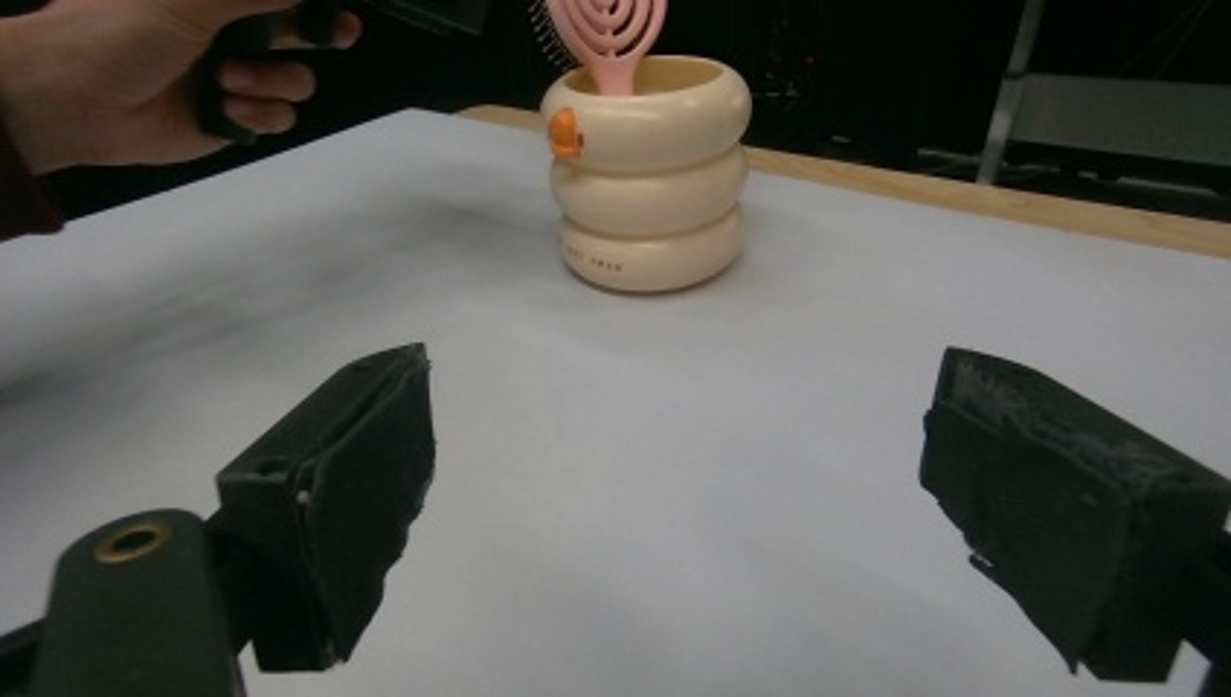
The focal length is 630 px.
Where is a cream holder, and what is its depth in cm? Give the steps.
Location: (651, 164)
Endpoints: (552, 189), (745, 161)
Apparent span = sqrt((745 - 552)**2 + (189 - 161)**2) = 195 px
True span ~ 9.5 cm
Distance = focal length * true span / apparent span = 630 * 9.5 / 195 = 30.7 cm
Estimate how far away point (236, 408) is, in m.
0.280
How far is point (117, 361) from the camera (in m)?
0.318
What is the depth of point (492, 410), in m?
0.264
